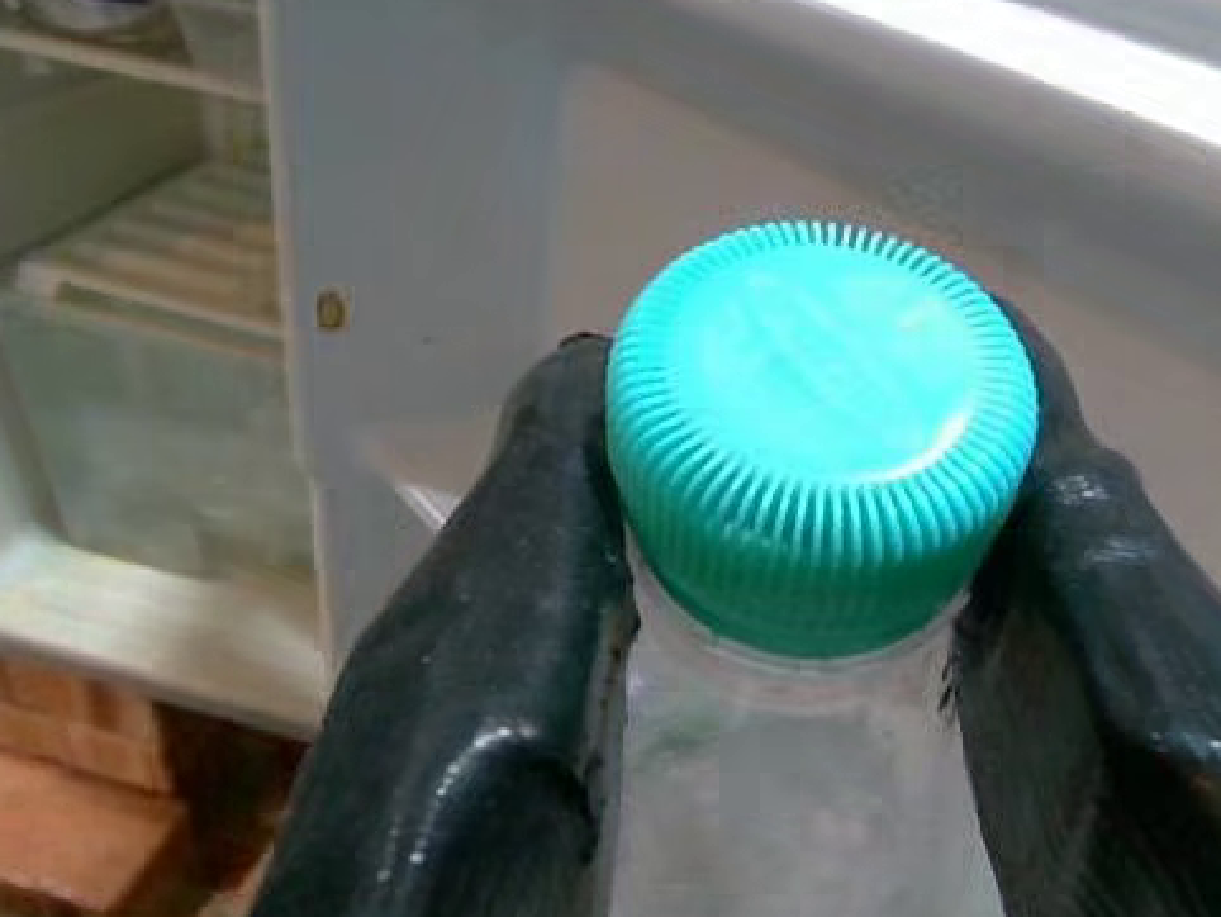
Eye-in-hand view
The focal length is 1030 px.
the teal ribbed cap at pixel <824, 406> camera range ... 7.3 centimeters
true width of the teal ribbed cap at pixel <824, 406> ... 3.0 centimeters
